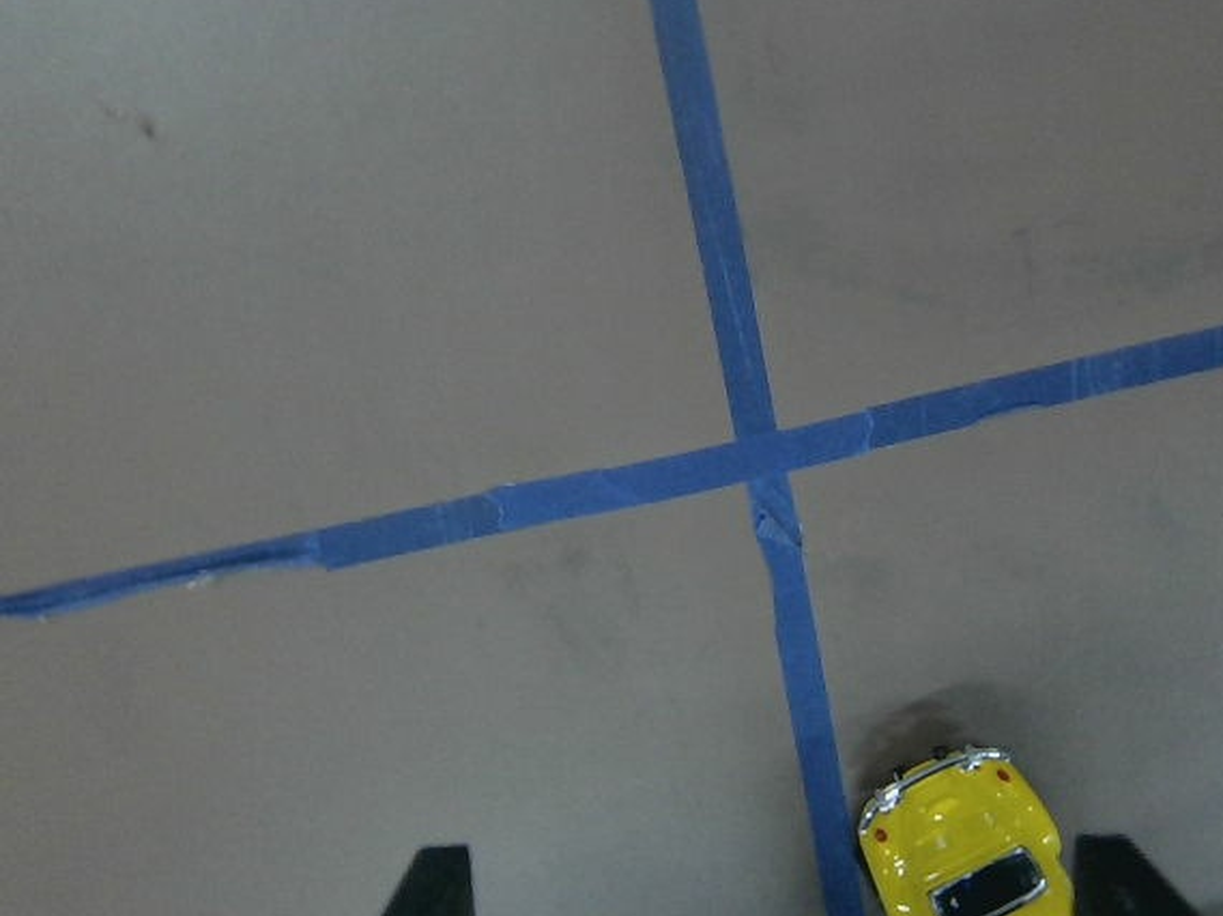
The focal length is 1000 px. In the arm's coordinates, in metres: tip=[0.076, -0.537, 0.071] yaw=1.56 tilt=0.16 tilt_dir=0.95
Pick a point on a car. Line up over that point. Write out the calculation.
Car: at (957, 835)
Where the gripper would land: (692, 668)
Offset right in the picture ≈ 0.058 m
Offset up in the picture ≈ -0.037 m
Picture right, in the arm's axes = (cos(yaw), sin(yaw)) = (cos(1.56), sin(1.56)) = (0.011, 1.000)
Picture up, in the arm's axes = (-sin(yaw), cos(yaw)) = (-1.000, 0.011)
Move = offset right * picture right + offset up * picture up = 0.058 * (0.011, 1.000) + (-0.037) * (-1.000, 0.011) = (0.038, 0.058) m
Target = tip + move = (0.076, -0.537) + (0.038, 0.058) = (0.114, -0.479) m
Distance to move = sqrt(0.038^2 + 0.058^2) = 0.069 m
Lined up already (within 0.02 m)? 0.069 >= 0.02, so no
